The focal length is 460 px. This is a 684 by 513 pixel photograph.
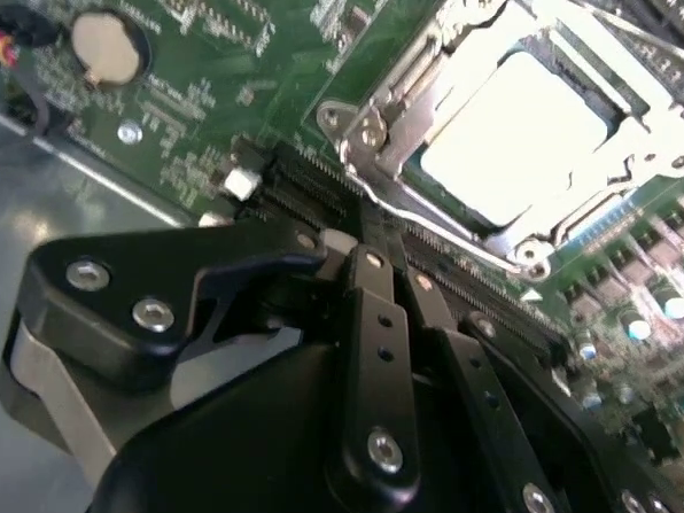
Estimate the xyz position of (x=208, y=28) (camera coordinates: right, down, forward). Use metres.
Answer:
(-0.039, -0.067, 0.132)

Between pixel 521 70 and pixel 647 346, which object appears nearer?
pixel 521 70

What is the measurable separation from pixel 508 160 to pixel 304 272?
0.244ft

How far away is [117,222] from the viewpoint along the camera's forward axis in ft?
0.499

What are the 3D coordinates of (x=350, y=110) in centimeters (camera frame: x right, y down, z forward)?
(0.3, -4.5, 14.1)

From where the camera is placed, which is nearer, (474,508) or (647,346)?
(474,508)

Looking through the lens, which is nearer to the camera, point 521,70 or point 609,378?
point 521,70

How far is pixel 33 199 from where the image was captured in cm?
13.7

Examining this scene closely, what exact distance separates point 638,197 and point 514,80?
6.2 centimetres

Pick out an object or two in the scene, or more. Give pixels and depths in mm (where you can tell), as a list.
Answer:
- coin battery [108,44]: 131 mm
- cpu cover [402,123]: 135 mm
- thin wire lever [432,226]

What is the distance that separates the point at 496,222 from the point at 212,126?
0.324 ft

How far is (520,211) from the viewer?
0.149m

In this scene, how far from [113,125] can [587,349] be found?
194mm

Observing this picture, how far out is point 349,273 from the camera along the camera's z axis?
109mm

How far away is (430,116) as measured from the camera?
133mm

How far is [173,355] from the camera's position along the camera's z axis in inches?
2.71

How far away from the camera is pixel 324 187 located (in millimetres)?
156

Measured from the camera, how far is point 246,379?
7.3 cm
